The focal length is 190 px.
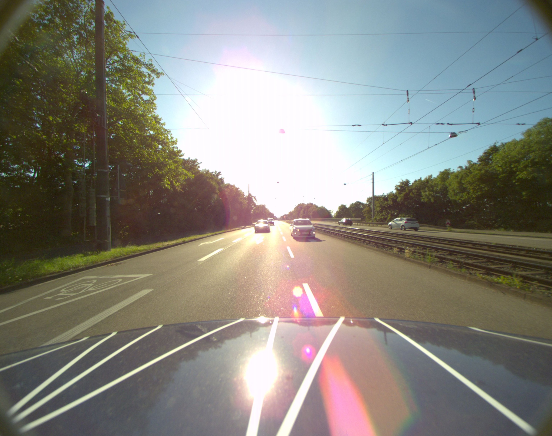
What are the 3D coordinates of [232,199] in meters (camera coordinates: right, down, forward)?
(-9.29, -4.28, 40.25)

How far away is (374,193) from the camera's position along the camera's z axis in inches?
1789

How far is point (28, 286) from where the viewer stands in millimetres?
5055

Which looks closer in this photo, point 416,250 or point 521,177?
point 416,250

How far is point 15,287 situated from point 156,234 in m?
14.7

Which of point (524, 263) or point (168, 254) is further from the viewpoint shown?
point (168, 254)

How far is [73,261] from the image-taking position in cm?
770

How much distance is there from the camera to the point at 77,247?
1178cm

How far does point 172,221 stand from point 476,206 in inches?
1428

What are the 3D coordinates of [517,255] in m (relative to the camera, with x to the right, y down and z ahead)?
(9.85, 1.43, 7.93)

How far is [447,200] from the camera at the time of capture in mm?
29060

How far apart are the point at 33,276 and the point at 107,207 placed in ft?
14.5

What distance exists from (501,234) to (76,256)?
31.0 metres

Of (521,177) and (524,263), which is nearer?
(524,263)

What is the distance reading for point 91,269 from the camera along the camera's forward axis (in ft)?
22.0

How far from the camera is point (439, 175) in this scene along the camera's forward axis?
104 ft

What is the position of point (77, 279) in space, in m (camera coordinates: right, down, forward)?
(-6.12, 1.81, 5.94)

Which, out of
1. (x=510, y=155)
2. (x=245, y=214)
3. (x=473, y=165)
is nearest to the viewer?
(x=510, y=155)

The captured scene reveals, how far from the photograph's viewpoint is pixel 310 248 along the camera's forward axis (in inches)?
403

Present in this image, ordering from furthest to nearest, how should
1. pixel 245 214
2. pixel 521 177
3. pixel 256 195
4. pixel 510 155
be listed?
pixel 256 195 → pixel 245 214 → pixel 510 155 → pixel 521 177

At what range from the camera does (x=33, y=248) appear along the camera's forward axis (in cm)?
1020

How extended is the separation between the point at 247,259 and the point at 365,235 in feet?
34.3

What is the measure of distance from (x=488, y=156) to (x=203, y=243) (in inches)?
1464
